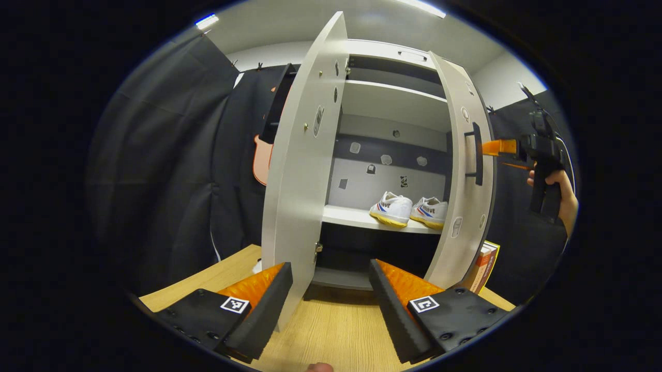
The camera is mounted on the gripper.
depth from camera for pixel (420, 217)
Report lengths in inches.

16.6 in

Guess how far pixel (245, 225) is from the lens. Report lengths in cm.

92.7 cm

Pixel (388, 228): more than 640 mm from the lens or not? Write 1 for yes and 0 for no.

0

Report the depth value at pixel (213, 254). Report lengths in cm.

75.8 cm

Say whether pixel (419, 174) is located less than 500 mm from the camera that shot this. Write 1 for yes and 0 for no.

0

